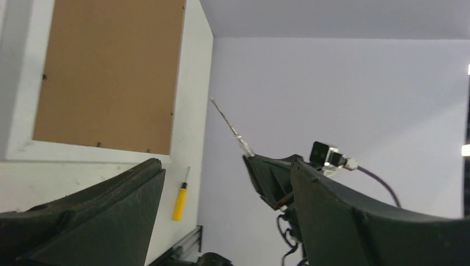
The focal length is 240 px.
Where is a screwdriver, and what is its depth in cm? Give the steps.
Pixel: (182, 194)
Edges: (175, 220), (189, 166)
Size in pixels = √((189 - 175)² + (220 - 166)²) = 56 px
Real size ≈ 16.0 cm
Depth = focal length × real size / size in pixels = 240 × 16.0 / 56 = 68.6 cm
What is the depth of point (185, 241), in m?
0.70
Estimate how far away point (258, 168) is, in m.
0.35
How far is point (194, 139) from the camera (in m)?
0.74
